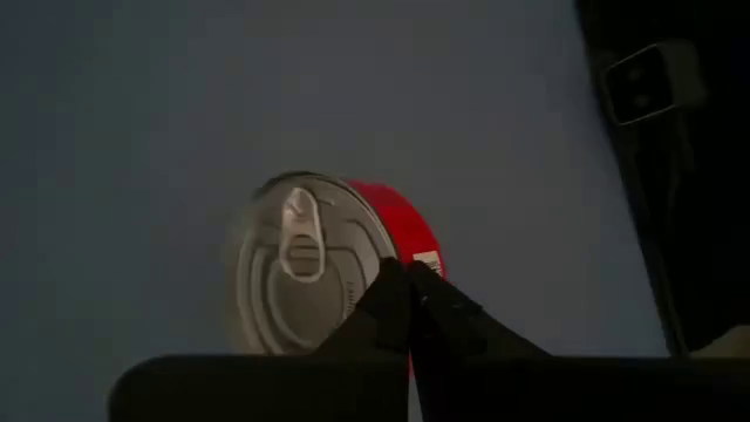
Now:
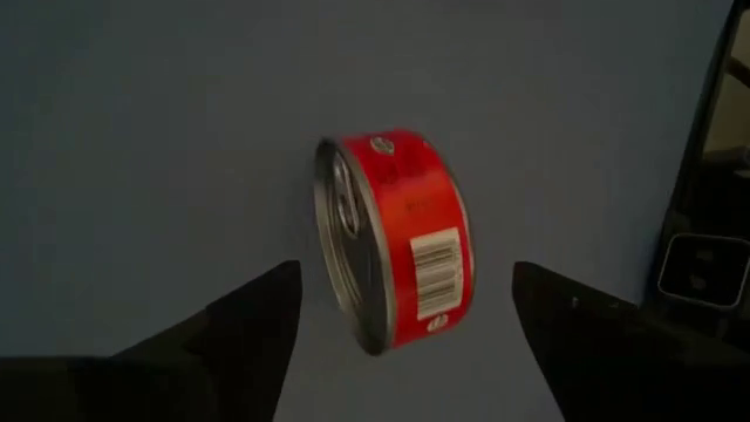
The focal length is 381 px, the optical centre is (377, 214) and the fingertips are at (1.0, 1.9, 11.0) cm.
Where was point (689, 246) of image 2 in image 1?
[621, 73]
